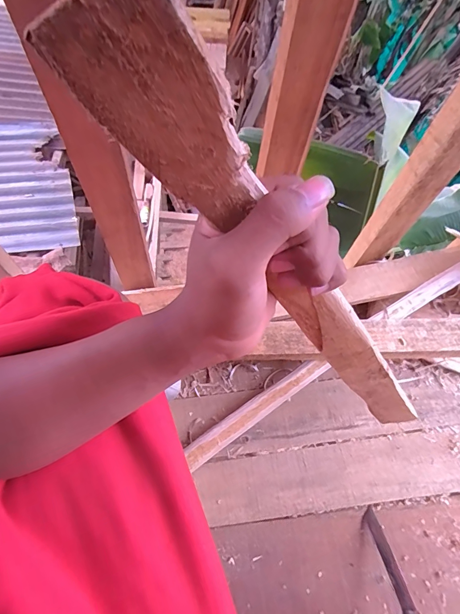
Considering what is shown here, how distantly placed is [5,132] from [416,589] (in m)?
2.340

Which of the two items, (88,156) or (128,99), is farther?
(88,156)

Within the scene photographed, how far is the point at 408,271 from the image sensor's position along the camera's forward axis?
0.601 m

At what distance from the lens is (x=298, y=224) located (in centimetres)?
16.4

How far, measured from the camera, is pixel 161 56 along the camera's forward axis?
0.362 feet

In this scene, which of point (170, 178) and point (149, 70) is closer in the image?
point (149, 70)

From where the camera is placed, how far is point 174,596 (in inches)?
11.90

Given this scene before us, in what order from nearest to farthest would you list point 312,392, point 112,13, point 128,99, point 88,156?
point 112,13
point 128,99
point 88,156
point 312,392

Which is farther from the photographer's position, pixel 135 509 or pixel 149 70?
pixel 135 509

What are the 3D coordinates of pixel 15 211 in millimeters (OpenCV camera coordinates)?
(-1001, -446, 1582)

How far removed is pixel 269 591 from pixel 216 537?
0.296 feet

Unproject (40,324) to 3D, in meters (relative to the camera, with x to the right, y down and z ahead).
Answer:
(-0.162, 0.015, 0.293)

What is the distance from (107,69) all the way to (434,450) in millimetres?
626

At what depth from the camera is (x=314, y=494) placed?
512 millimetres

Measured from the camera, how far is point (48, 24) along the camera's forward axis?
0.336ft

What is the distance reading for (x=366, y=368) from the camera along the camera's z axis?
1.143 feet

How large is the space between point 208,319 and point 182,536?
230 mm

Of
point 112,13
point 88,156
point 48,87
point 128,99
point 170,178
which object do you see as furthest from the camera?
point 88,156

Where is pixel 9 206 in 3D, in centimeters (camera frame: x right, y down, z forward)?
(-102.9, -46.7, 157.8)

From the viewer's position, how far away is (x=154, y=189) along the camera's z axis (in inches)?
73.14

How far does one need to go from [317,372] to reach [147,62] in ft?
1.620

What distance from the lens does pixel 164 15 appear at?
0.100m

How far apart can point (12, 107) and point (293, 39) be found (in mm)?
2326
